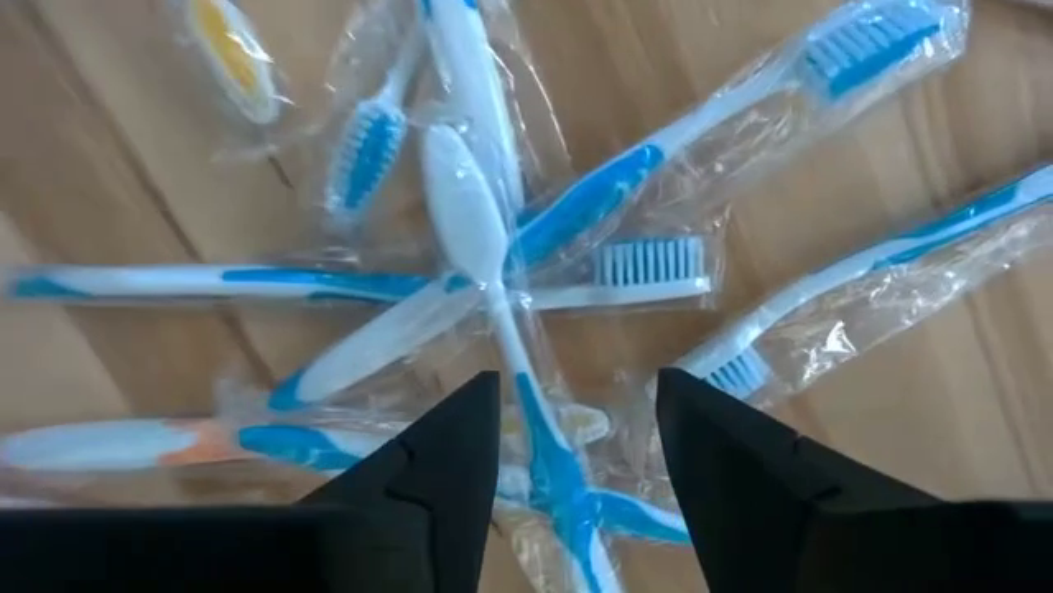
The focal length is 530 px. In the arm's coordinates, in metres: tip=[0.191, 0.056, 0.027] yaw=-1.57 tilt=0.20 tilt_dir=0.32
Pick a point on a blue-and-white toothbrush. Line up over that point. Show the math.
Blue-and-white toothbrush: at (367, 150)
Going straight down, the gripper lands at: (584, 338)
Gap right in the image ≈ -0.056 m
Gap up in the image ≈ 0.050 m
Image right, in the arm's axes = (cos(yaw), sin(yaw)) = (cos(-1.57), sin(-1.57)) = (0.001, -1.000)
Image up, in the arm's axes = (-sin(yaw), cos(yaw)) = (1.000, 0.001)
Move = gap right · image right + gap up · image up = -0.056 · (0.001, -1.000) + 0.050 · (1.000, 0.001) = (0.050, 0.056) m
Goal = tip + move = (0.191, 0.056) + (0.050, 0.056) = (0.241, 0.112) m
Length of the move = √(0.050² + 0.056²) = 0.075 m
Lined up before the move (within 0.02 m)? 0.075 ≥ 0.02, so no
